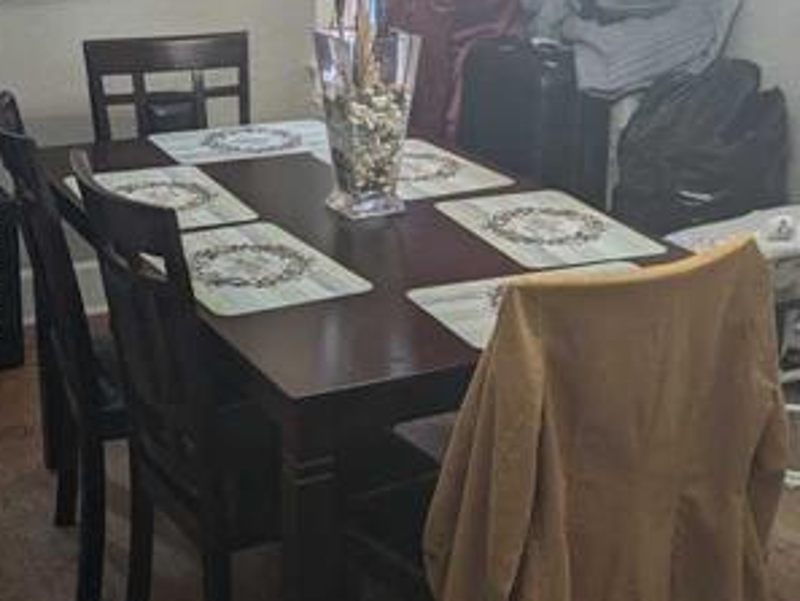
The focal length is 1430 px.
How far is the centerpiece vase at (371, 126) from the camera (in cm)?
268.2
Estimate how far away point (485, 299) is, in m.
2.277
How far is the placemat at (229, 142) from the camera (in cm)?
324.6
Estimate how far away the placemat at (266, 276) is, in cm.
241.6
